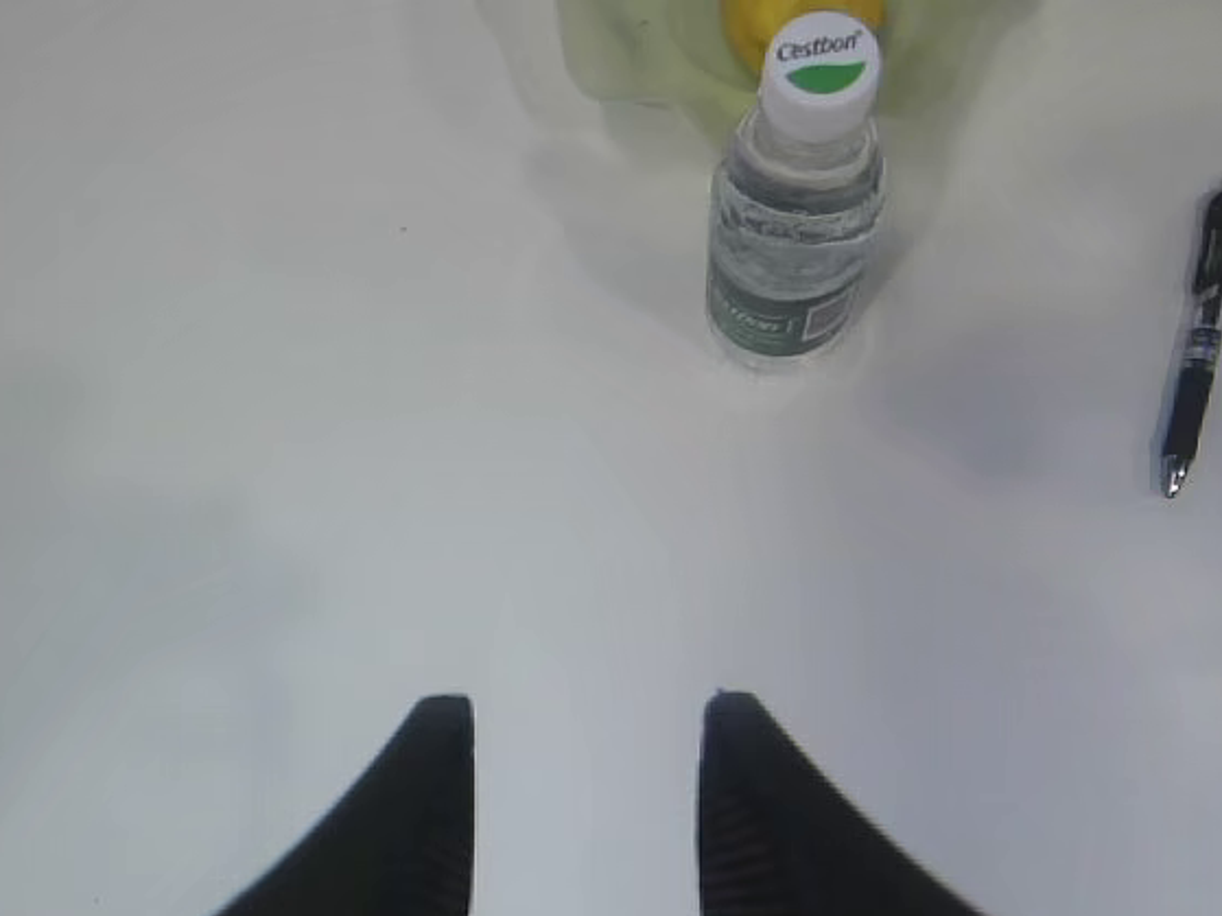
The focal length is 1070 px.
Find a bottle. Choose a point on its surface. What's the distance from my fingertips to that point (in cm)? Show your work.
Where the fingertips would meet: at (583, 773), depth ≈ 12.0 cm
Bottle: at (799, 180), depth ≈ 32.9 cm
Ahead = object depth − fingertip depth = 32.9 − 12.0 = 20.9 cm
Right of the fingertips ≈ 6.9 cm
Down from the fingertips ≈ -12.6 cm
Straight-line distance = √(ahead² + right² + down²) = √(20.9² + 6.9² + (-12.6)²) = 25.4 cm
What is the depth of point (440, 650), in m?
0.45
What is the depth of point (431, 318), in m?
0.49
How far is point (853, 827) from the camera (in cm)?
8.9
